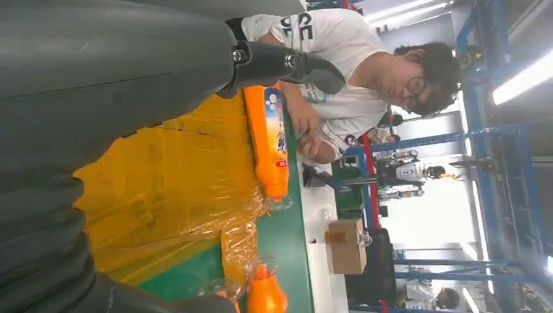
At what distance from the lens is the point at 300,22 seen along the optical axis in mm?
809

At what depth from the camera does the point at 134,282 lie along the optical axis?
30.3 centimetres

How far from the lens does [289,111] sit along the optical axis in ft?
2.789
